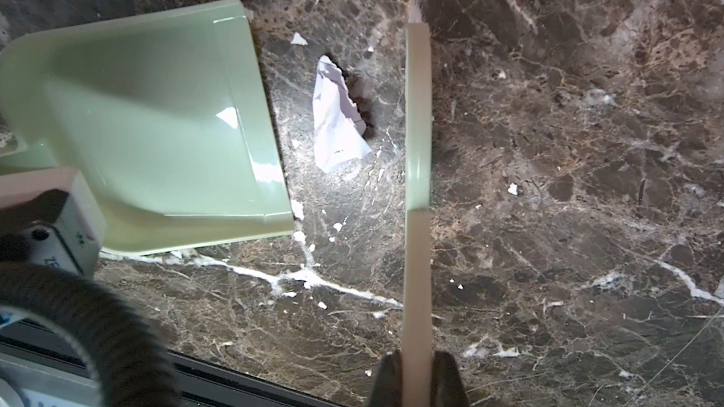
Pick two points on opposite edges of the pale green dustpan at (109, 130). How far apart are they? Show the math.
Actual size ≈ 14.0 cm
Edge pixels: (91, 24), (131, 253)
Size in pixels = √((131 − 91)² + (253 − 24)²) = 232 px
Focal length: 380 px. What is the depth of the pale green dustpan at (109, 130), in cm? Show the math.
Depth = focal length × actual size / size in pixels = 380 × 14.0 / 232 = 22.9 cm
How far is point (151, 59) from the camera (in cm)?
20.8
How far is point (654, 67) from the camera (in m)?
0.204
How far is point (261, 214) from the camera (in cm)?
24.6
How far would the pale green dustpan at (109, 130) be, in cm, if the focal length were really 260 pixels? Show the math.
Depth = focal length × actual size / size in pixels = 260 × 14.0 / 232 = 15.7 cm
